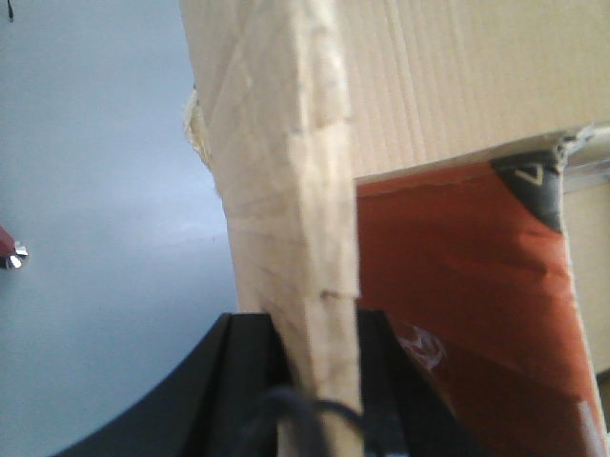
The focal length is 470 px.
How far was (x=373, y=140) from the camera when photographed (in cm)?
27.9

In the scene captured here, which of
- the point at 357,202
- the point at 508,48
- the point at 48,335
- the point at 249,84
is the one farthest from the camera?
the point at 48,335

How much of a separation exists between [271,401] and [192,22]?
0.156 m

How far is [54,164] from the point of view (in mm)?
1095

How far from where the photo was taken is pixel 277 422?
0.081 metres

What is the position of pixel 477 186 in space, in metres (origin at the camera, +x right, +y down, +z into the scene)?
(0.053, -0.006, 0.134)

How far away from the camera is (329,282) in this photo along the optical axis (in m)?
0.080

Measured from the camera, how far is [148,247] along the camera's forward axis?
109.6 cm

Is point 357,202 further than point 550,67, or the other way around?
point 550,67

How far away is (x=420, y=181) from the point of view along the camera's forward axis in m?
0.163

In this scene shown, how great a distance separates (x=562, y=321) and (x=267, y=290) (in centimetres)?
8.0

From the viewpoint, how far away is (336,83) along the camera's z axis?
7.7 centimetres

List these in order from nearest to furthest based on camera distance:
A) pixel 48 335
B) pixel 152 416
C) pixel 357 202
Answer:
pixel 152 416 → pixel 357 202 → pixel 48 335

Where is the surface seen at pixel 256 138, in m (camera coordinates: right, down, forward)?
(-0.008, -0.016, 0.111)

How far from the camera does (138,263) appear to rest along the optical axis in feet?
3.585

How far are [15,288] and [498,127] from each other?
3.641 ft

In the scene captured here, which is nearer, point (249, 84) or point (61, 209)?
point (249, 84)

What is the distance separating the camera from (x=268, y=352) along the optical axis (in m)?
0.095

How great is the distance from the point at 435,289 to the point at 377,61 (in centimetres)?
15.3

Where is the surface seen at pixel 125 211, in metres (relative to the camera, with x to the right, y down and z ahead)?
(-0.389, 0.010, 1.100)

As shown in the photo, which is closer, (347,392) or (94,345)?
(347,392)

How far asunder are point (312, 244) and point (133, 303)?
1.088m

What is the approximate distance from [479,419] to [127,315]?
3.312 feet
